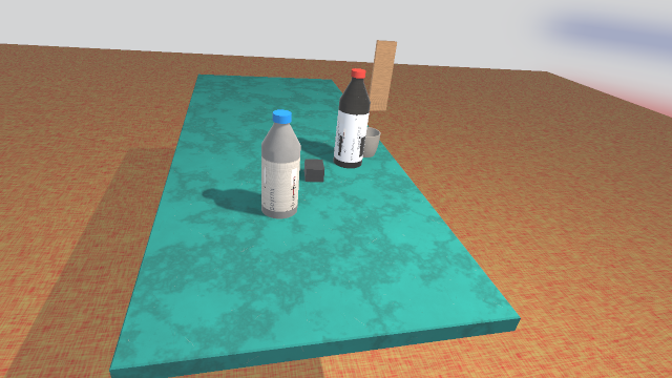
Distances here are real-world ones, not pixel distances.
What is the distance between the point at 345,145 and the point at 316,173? around 0.105 meters
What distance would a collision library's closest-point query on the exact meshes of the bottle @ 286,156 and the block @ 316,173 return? around 0.084 meters
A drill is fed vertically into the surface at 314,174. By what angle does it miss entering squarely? around 88°
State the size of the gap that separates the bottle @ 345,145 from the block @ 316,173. around 0.052 meters
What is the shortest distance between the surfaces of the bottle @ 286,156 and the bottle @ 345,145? around 0.193 meters
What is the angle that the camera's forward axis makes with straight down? around 60°
